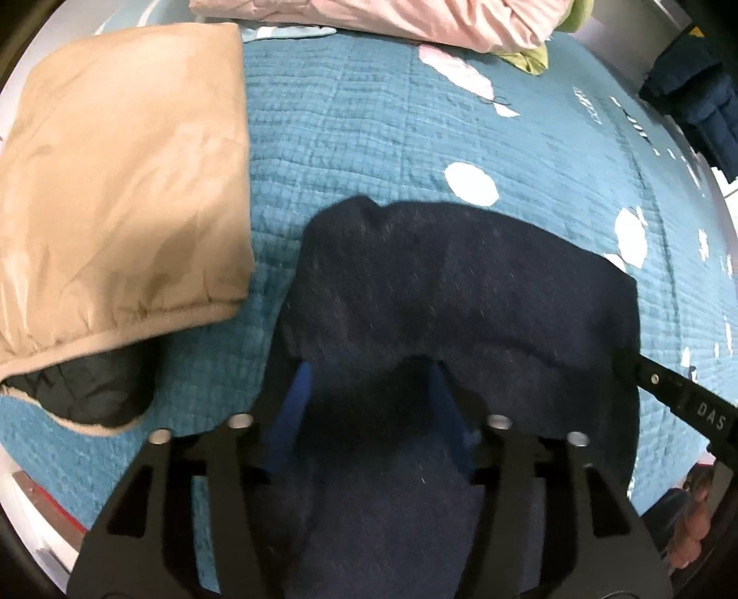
(1) Estimate how far from the lens pixel (x=512, y=189) is. (Unit: cm) Number only.
Solution: 21.5
(2) What is the true 3D distance from pixel (x=442, y=472) to pixel (x=435, y=440), in cm? Number only.
Solution: 1.9
(3) Pixel (x=435, y=440) vs pixel (x=555, y=138): is the first one nearer the camera?
Solution: Yes
(4) How much larger is the depth of pixel (x=481, y=189) than that of pixel (x=589, y=284), in cm? Number only.
Solution: 3.9
